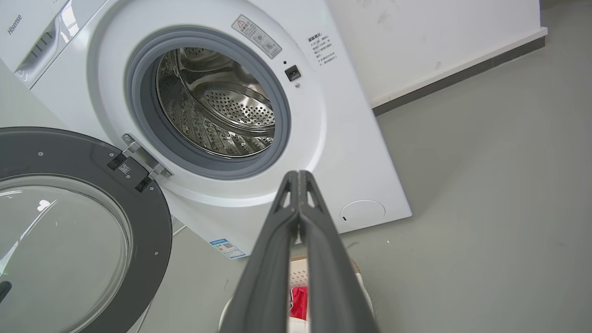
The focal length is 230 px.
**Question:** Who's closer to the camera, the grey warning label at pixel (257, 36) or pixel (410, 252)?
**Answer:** The grey warning label at pixel (257, 36)

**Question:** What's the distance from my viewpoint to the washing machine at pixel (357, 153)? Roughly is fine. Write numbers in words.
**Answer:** Four hundred eighty-four millimetres

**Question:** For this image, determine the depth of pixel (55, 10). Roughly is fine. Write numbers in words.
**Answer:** Three hundred sixty-two millimetres

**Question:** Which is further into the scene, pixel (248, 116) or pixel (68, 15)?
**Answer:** Pixel (248, 116)

